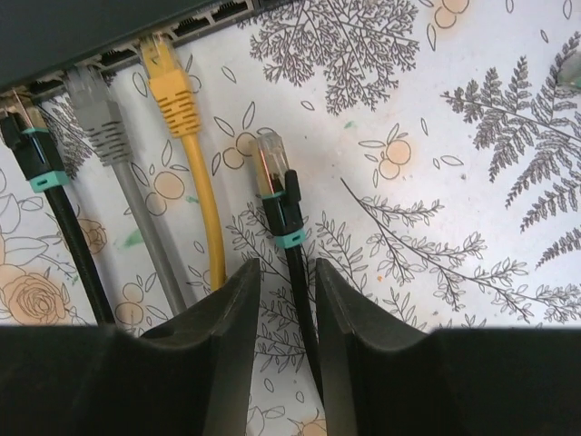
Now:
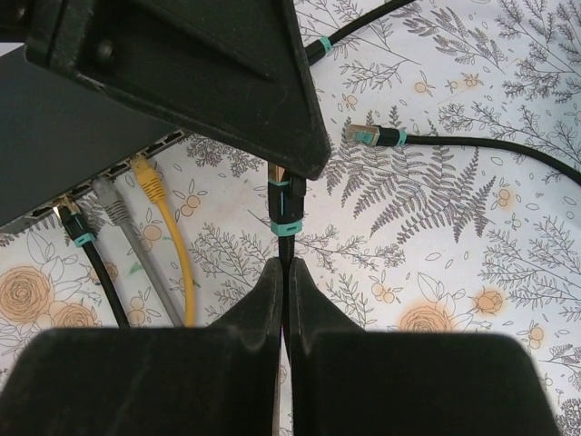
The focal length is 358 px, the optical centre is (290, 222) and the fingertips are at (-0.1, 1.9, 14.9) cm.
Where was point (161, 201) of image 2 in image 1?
[189, 136]
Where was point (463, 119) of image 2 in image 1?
out of view
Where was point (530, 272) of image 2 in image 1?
out of view
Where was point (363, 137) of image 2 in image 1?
out of view
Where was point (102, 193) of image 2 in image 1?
[83, 101]
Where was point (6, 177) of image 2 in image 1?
out of view
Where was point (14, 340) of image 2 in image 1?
out of view
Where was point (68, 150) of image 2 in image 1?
out of view
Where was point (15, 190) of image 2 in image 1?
out of view
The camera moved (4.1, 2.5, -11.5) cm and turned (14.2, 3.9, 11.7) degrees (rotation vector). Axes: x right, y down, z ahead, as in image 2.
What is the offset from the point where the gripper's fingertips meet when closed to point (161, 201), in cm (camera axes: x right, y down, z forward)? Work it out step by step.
Match in image 1: (189, 136)
Lens distortion: small
Without the rotation = (189, 136) rotated by (-14.2, -3.9, -11.7) degrees = (158, 249)
Disparity in y = 249 - 201 = 48 px
Pixels from centre = 249 - 222 = 27 px
Depth = (focal length * move down - pixels from centre * move ahead) / disparity = (358 * 2.5 - 27 * (-11.5)) / 48 = (895 - (-310.5)) / 48 = 1205.5 / 48 = 25.1 cm
Right of the camera = (x - centre x) * depth / focal length = (161 - 290) * 25.1 / 358 = -9.0 cm
Down from the camera = (y - centre y) * depth / focal length = (201 - 222) * 25.1 / 358 = -1.5 cm
Offset = (right, down, depth) - fingertips = (-9.0, -1.5, 25.1) - (-0.1, 1.9, 14.9) = (-8.9, -3.4, 10.2) cm
Between the fingers? no
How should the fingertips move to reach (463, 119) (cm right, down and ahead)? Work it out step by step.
Match in image 1: out of view, so can't triangulate
Depth: about 27.7 cm
Right of the camera = (x - centre x) * depth / focal length = (463 - 290) * 27.7 / 358 = 13.4 cm
Down from the camera = (y - centre y) * depth / focal length = (119 - 222) * 27.7 / 358 = -8.0 cm
Offset = (right, down, depth) - fingertips = (13.4, -8.0, 27.7) - (-0.1, 1.9, 14.9) = (13.5, -9.9, 12.8) cm
Between the fingers? no
